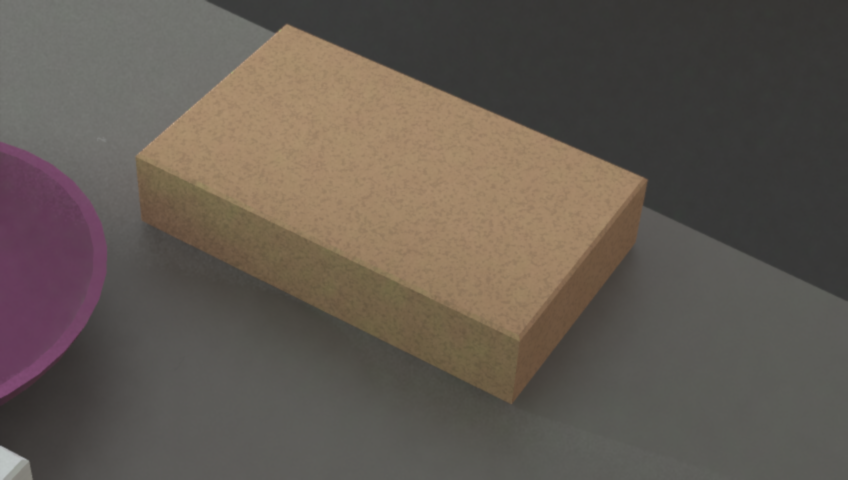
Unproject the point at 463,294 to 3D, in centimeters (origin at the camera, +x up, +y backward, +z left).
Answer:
(-1.2, -37.3, -0.9)

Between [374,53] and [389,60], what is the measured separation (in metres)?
0.021

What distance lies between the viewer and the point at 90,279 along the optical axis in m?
0.371

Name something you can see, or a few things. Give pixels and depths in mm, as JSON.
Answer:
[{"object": "box", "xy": [394, 207], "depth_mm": 392}]

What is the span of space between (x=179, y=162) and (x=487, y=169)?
7.3 centimetres

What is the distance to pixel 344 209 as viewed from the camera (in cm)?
39.0

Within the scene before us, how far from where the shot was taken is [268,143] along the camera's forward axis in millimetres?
405

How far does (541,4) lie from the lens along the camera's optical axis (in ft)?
6.738

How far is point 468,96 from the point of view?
1.923 meters

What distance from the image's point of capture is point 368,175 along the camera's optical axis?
399 millimetres

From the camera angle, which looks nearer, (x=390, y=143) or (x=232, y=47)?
(x=390, y=143)

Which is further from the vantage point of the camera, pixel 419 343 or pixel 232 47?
pixel 232 47

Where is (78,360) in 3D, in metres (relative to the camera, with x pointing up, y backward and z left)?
(-0.027, -0.384, 0.079)

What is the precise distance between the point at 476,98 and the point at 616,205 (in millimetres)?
1533

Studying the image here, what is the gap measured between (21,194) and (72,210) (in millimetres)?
18

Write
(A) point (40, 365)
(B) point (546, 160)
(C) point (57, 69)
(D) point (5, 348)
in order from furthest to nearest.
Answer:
(C) point (57, 69), (B) point (546, 160), (D) point (5, 348), (A) point (40, 365)

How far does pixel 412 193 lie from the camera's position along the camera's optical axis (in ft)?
1.297

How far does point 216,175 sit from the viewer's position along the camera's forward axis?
1.301ft
